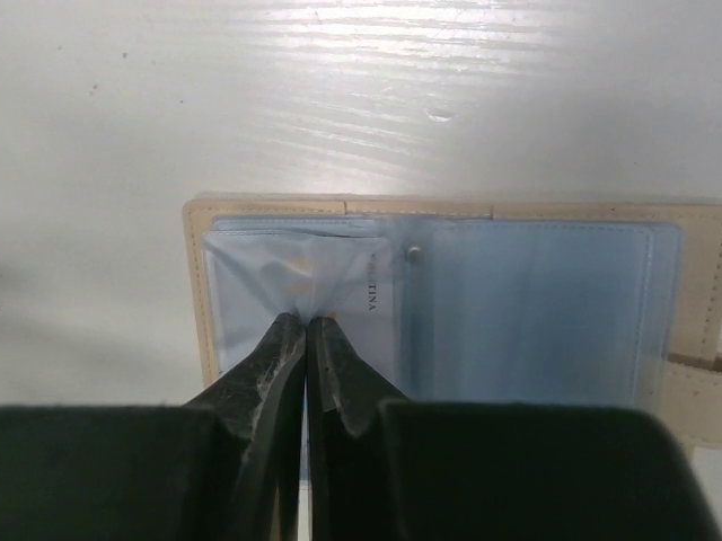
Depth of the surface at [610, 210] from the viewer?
13.9 cm
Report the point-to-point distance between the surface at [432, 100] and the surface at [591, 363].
8.8 cm
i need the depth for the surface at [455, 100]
14.0 cm
